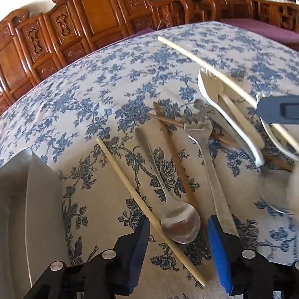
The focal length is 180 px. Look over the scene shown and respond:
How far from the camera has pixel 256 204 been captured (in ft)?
0.395

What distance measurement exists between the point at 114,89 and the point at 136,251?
0.899 ft

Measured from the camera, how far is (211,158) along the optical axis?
0.521 ft

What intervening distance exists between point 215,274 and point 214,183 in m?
0.076

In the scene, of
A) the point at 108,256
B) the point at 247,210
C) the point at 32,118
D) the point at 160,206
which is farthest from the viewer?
the point at 32,118

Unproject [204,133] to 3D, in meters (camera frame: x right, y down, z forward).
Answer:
(0.050, -0.015, 0.160)

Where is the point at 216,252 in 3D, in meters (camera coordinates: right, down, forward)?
(0.034, 0.054, 0.080)

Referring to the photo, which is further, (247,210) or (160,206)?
(160,206)

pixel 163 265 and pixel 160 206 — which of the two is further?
pixel 160 206

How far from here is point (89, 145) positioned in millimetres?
222

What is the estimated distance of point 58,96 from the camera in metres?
0.384

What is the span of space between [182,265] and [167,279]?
0.016 metres

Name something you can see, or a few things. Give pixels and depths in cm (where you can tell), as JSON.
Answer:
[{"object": "metal tray", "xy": [17, 210]}, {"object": "metal spoon", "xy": [181, 225], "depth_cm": 11.6}, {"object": "metal fork", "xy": [203, 139], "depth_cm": 15.9}]

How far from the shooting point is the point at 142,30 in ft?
3.405

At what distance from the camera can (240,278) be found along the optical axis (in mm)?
51

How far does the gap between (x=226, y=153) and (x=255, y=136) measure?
0.035 m

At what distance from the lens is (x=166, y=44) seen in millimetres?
406

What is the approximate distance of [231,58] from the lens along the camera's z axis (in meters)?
0.290
